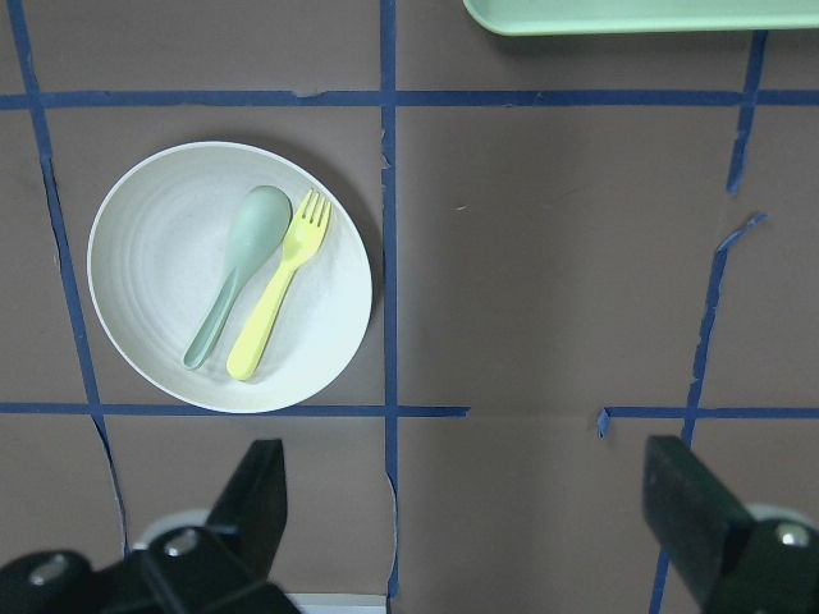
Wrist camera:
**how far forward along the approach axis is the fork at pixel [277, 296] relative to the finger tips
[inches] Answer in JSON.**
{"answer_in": 11}

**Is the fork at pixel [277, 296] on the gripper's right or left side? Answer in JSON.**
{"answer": "left"}

